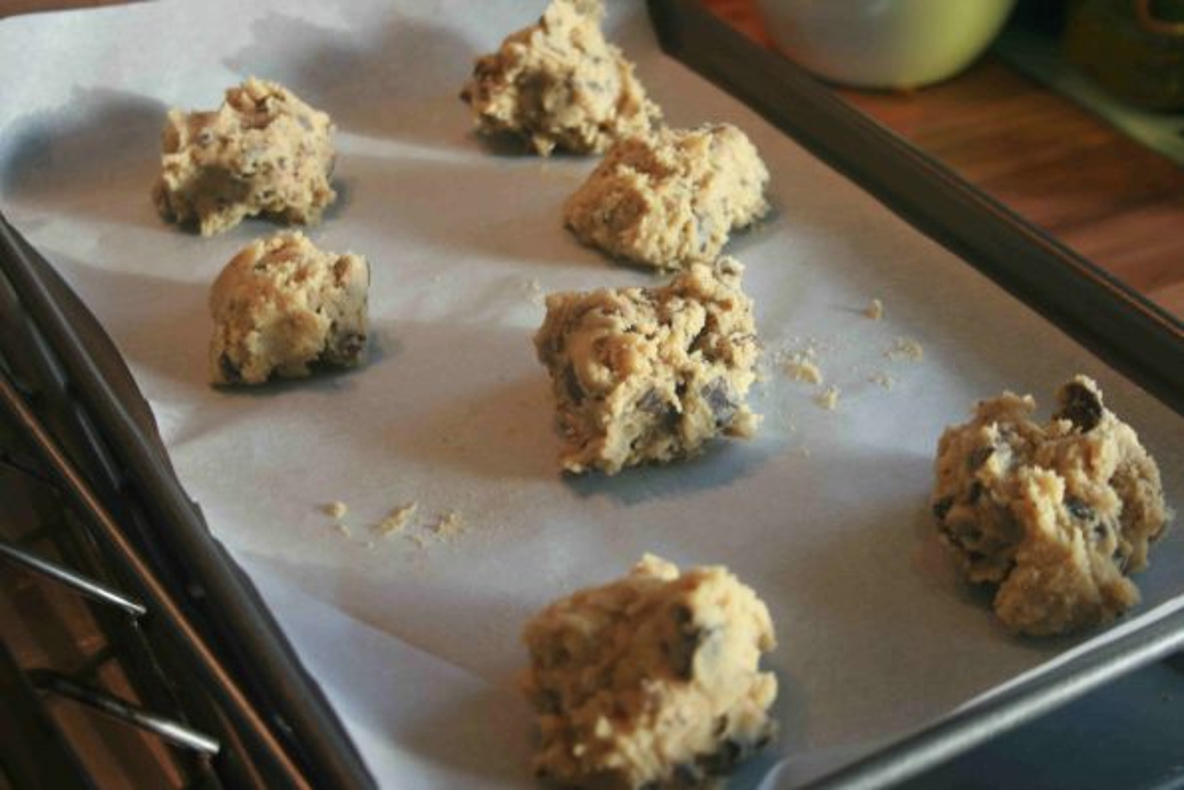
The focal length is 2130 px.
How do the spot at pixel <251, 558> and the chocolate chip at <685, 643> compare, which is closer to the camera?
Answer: the chocolate chip at <685, 643>
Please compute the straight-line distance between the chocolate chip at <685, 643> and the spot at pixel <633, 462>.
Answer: 11.4 cm
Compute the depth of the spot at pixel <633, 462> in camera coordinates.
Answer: 55.4 cm
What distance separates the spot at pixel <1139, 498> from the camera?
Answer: 50.7 cm
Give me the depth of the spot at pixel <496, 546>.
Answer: 53.0 cm
